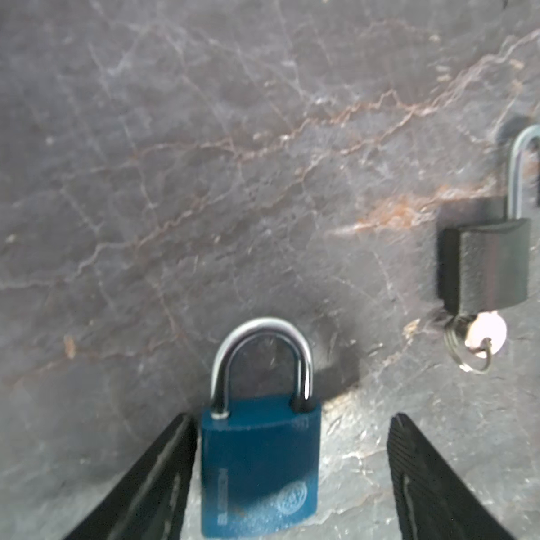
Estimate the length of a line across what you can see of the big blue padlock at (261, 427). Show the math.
Actual size ≈ 3.6 cm
Endpoints: (201, 427), (320, 427)
Apparent size = 320 − 201 = 119 px
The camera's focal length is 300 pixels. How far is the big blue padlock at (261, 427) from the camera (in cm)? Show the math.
Depth = focal length × actual size ÷ apparent size = 300 × 3.6 ÷ 119 = 9.1 cm
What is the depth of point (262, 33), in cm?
8.6
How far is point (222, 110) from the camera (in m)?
0.09
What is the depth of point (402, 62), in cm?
9.7
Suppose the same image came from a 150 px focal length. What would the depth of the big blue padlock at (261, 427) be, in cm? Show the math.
Depth = focal length × actual size ÷ apparent size = 150 × 3.6 ÷ 119 = 4.5 cm
